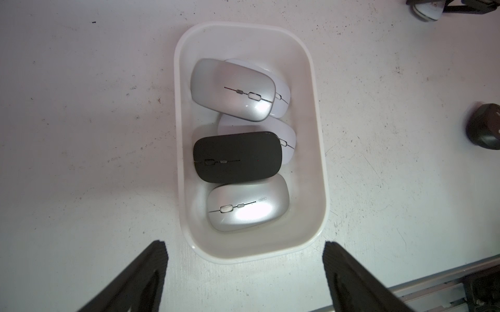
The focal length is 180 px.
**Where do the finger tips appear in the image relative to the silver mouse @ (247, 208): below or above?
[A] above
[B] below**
[B]

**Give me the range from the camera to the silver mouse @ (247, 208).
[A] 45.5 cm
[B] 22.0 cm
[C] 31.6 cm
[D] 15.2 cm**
[B]

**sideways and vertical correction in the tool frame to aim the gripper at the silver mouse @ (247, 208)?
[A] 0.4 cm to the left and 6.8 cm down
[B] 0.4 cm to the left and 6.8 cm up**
[A]

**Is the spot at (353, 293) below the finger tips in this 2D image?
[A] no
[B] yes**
[B]

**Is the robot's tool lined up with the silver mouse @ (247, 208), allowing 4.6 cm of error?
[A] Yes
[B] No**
[B]

